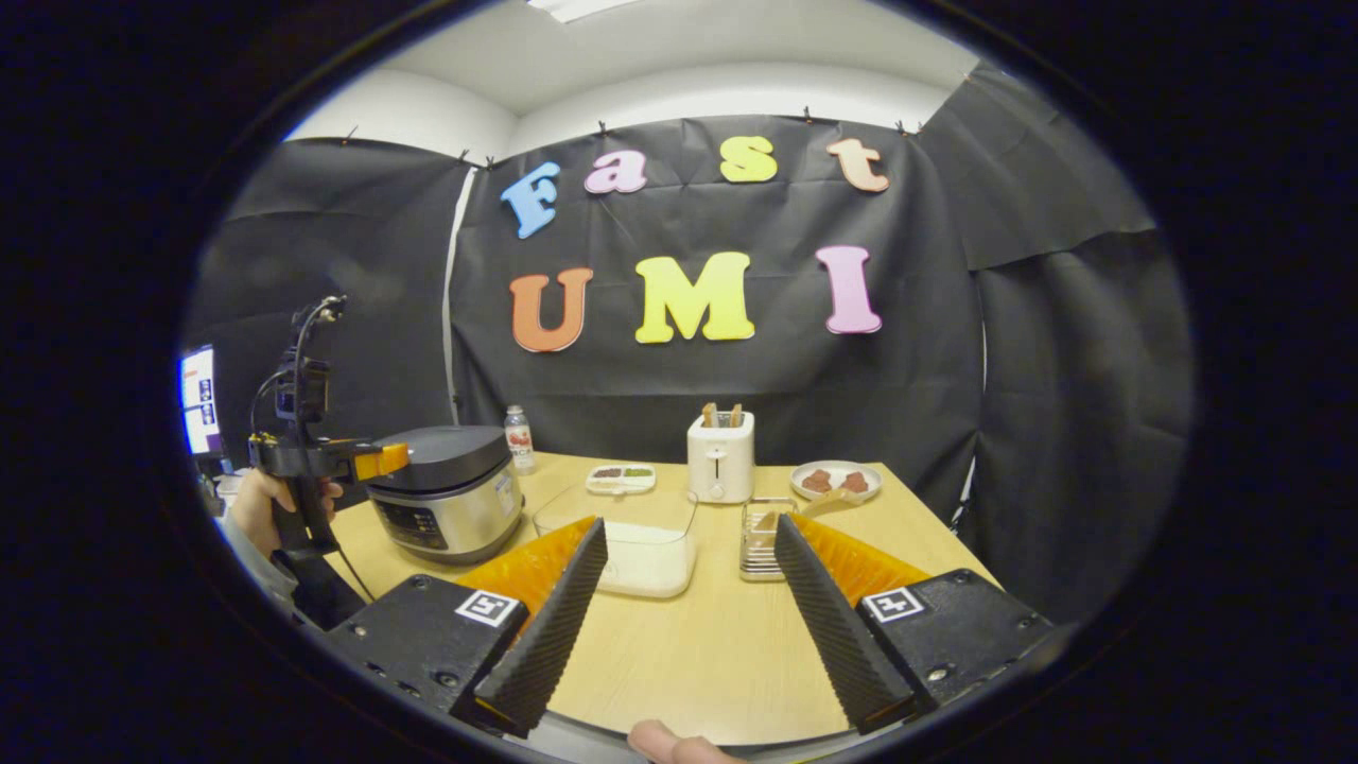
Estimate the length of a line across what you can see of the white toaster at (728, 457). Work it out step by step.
Actual size ≈ 11.9 cm
Edges: (688, 457), (752, 457)
Size in pixels = 752 - 688 = 64 px
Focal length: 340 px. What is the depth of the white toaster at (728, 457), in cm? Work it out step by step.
Distance from the camera = focal length * actual size / size in pixels = 340 * 11.9 / 64 = 63.2 cm
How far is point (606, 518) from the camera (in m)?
0.56
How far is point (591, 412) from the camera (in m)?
1.02
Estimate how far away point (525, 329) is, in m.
0.99
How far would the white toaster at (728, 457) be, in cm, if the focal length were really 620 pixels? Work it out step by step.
Distance from the camera = focal length * actual size / size in pixels = 620 * 11.9 / 64 = 115.3 cm
